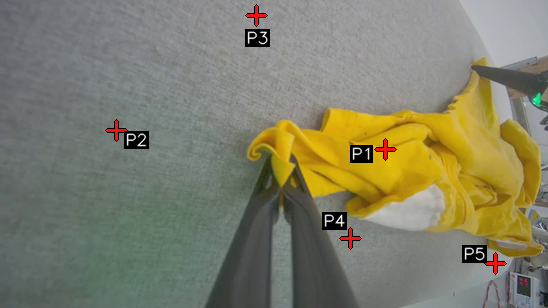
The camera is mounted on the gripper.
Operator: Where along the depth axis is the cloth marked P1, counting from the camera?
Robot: 115 mm
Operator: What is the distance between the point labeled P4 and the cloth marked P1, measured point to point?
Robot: 67 mm
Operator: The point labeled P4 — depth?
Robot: 141 mm
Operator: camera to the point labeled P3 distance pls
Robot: 106 mm
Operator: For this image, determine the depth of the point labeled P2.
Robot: 78 mm
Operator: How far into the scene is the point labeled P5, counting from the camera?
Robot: 320 mm
